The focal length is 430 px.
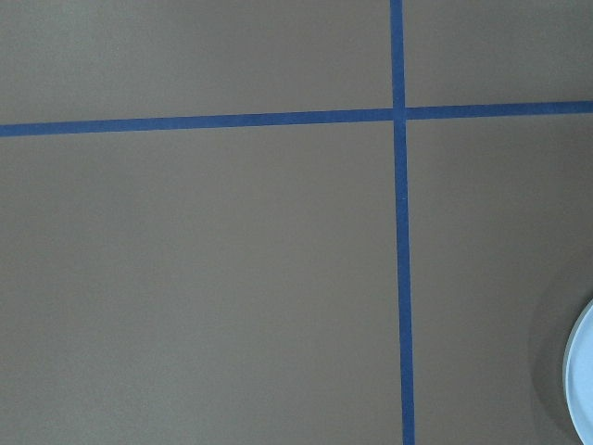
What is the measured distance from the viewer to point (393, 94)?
35.6 centimetres

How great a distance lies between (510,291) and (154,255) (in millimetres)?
300

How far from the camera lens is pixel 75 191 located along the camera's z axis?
14.55 inches

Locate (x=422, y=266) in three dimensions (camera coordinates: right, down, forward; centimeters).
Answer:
(10.5, 3.5, 35.9)

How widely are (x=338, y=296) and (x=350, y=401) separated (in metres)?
0.090

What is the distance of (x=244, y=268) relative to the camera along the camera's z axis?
1.195 ft

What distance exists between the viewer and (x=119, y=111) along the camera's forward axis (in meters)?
0.366

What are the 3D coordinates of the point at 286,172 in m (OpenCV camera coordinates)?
(-0.008, -0.043, 0.361)

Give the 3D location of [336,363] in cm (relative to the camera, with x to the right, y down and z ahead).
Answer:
(3.4, 11.8, 36.3)

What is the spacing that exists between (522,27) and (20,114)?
1.402ft

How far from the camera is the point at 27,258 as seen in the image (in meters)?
0.372

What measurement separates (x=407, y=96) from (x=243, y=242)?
183 mm

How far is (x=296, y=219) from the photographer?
1.187 feet

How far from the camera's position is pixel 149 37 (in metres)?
0.362

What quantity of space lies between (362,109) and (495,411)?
275mm

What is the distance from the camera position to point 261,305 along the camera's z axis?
1.195 ft

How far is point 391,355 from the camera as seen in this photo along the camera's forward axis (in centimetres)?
36.1

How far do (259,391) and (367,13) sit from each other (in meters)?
0.328
